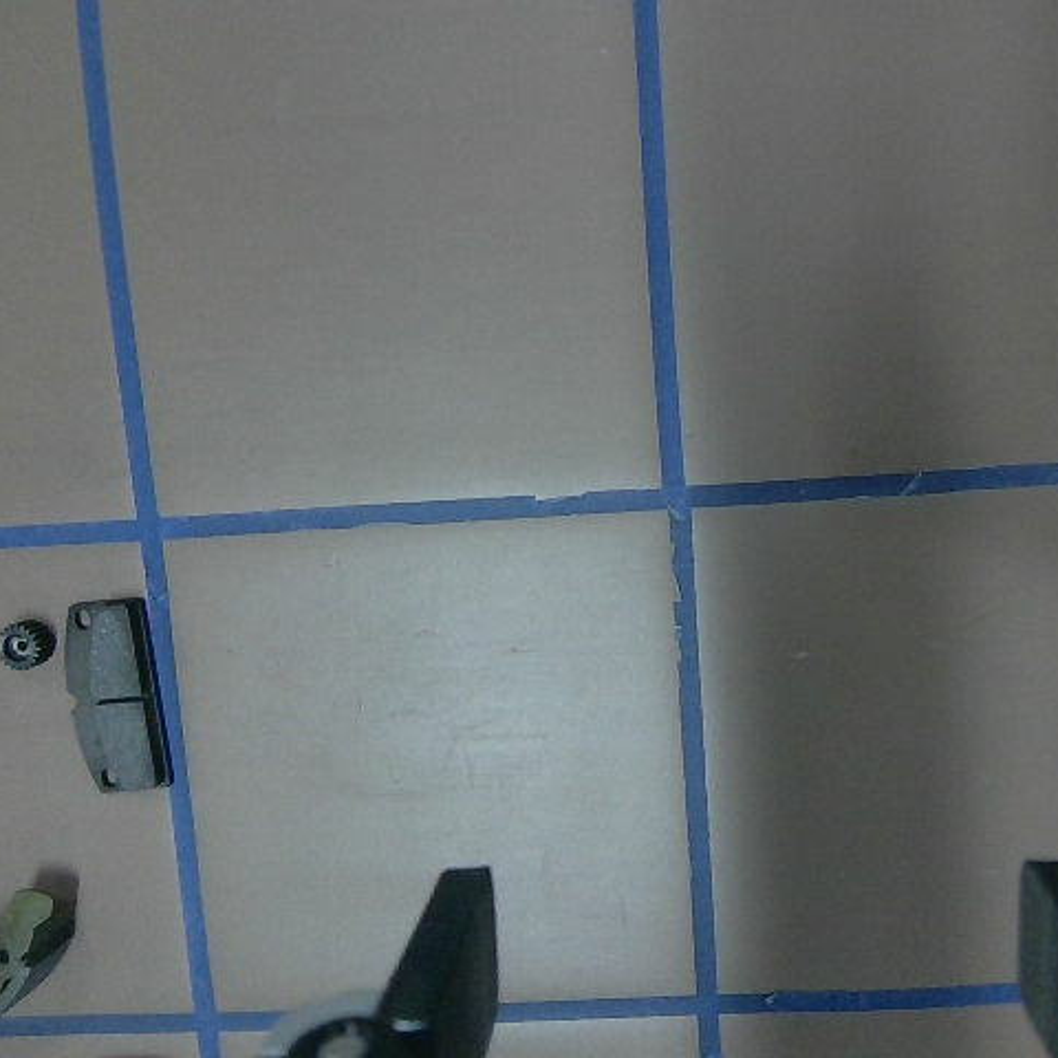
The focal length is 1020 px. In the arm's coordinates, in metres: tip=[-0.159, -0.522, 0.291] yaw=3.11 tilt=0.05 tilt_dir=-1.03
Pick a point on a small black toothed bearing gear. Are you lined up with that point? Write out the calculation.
Small black toothed bearing gear: at (29, 640)
Spot straight below the gripper: (726, 614)
Gap right in the image ≈ -0.316 m
Gap up in the image ≈ -0.006 m
Image right, in the arm's axes = (cos(yaw), sin(yaw)) = (cos(3.11), sin(3.11)) = (-1.000, 0.032)
Image up, in the arm's axes = (-sin(yaw), cos(yaw)) = (-0.032, -1.000)
Move = gap right · image right + gap up · image up = -0.316 · (-1.000, 0.032) + (-0.006) · (-0.032, -1.000) = (0.316, -0.004) m
New position = tip + move = (-0.159, -0.522) + (0.316, -0.004) = (0.157, -0.526) m
Distance to move = √(0.316² + (-0.004)²) = 0.316 m
Lined up (within 0.02 m)? 0.316 ≥ 0.02, so no
